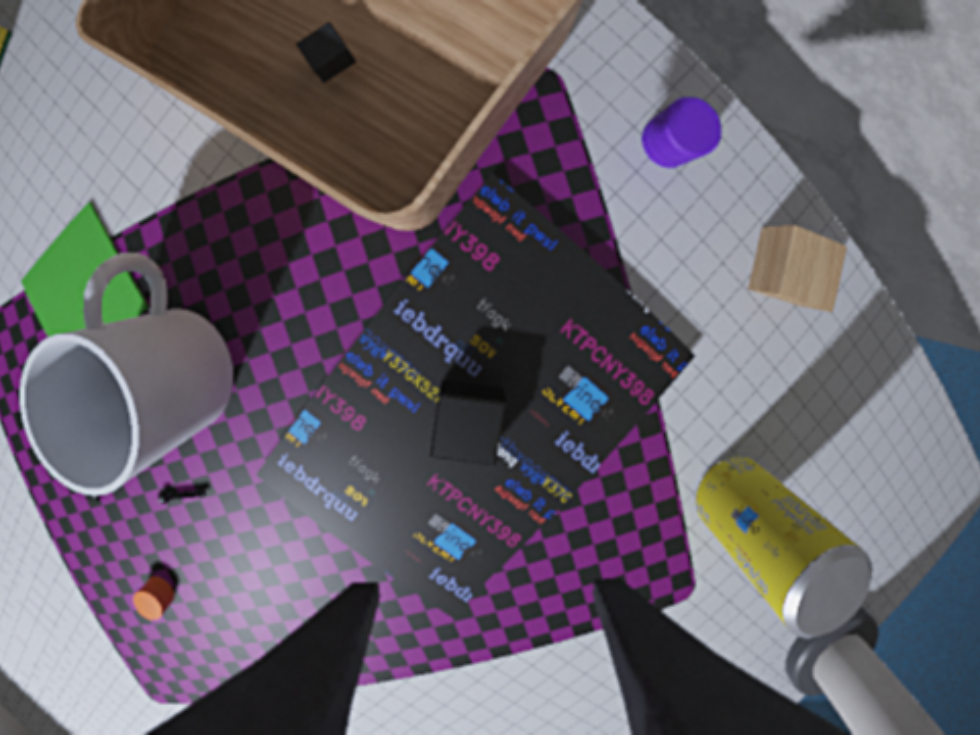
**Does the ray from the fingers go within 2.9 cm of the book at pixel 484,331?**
no

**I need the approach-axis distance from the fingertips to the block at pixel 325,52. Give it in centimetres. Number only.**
15.3

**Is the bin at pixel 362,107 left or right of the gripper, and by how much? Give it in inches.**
left 2.8

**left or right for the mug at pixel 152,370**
left

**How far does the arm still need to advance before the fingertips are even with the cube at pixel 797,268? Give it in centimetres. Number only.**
14.4

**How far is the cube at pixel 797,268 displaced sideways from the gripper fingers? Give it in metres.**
right 0.175

